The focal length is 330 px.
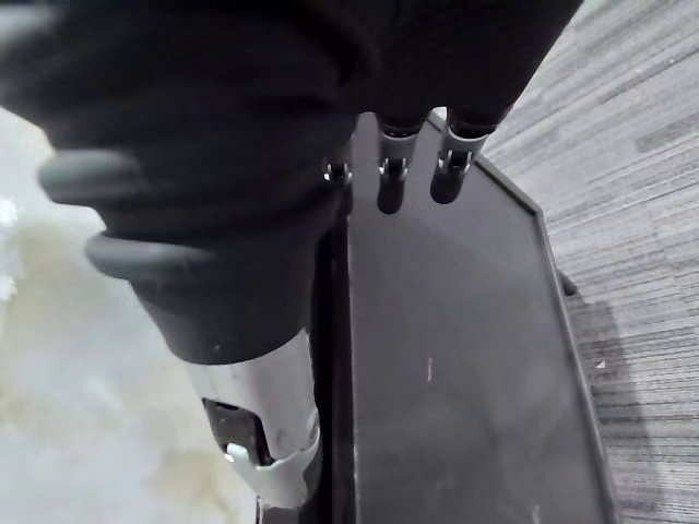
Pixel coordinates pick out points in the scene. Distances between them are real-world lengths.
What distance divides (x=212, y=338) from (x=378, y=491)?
117 millimetres

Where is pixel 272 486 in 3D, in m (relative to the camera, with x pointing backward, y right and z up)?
(-0.092, -0.019, -0.059)

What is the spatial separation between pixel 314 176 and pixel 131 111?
26 mm

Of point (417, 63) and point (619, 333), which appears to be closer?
point (417, 63)

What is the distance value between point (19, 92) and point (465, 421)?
0.224m

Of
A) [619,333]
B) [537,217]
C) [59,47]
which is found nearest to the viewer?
[59,47]

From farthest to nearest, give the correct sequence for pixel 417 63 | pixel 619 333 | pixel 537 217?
pixel 619 333
pixel 537 217
pixel 417 63

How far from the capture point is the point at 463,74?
2.49 inches

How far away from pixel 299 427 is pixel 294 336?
0.100 feet

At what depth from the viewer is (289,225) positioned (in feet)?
0.183

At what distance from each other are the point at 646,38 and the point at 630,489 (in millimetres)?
774

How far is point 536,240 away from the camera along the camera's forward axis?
39.9 cm

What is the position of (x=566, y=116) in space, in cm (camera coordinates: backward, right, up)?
(-67.3, 46.3, 32.7)

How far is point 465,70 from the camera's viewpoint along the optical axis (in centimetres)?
6.2

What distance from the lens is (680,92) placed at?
53.5 centimetres

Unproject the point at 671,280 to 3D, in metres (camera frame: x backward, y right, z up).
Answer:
(-0.502, 0.510, -0.007)

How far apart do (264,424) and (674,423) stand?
0.659m

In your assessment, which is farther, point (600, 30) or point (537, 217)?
point (600, 30)

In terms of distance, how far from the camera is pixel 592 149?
2.049 ft

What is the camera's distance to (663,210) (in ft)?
1.726

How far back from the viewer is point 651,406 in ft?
1.605

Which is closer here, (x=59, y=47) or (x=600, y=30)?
(x=59, y=47)

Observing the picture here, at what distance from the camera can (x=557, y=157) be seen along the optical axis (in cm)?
67.0
